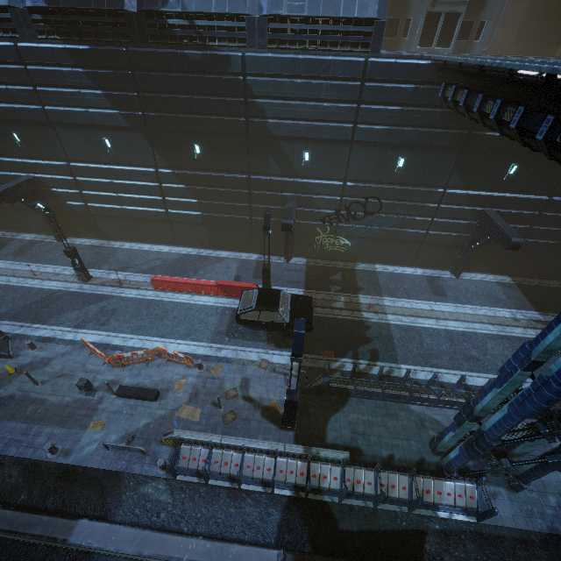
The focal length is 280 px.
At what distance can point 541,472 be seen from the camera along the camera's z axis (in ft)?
30.5

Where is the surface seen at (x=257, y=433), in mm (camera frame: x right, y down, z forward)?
(-961, 6326, 11602)

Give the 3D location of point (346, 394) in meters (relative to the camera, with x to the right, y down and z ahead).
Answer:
(3.02, 5.23, 12.82)

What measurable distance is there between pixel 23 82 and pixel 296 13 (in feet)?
50.4

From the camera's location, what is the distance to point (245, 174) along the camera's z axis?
17.7 meters

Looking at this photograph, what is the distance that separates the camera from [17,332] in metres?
15.1

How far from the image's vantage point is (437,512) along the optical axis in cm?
978

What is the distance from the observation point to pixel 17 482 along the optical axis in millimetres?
10719

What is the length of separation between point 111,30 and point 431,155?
18.0 meters

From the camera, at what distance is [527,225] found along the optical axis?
17.7 metres

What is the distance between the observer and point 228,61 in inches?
551

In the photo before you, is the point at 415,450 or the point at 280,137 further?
the point at 280,137

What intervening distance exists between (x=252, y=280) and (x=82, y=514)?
13.3m

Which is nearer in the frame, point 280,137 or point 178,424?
point 178,424

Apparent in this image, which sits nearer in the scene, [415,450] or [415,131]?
[415,450]

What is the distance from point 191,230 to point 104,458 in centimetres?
1463

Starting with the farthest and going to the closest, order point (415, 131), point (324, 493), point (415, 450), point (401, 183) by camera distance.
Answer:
1. point (401, 183)
2. point (415, 131)
3. point (415, 450)
4. point (324, 493)

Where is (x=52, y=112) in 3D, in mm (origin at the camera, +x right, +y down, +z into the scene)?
(-13381, -9837, 16438)

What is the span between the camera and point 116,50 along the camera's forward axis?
14203 mm

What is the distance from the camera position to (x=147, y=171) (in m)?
18.1

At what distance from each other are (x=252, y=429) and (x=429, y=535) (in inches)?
282

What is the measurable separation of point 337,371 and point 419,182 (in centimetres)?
1216

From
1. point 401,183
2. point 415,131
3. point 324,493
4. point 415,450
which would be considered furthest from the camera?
point 401,183
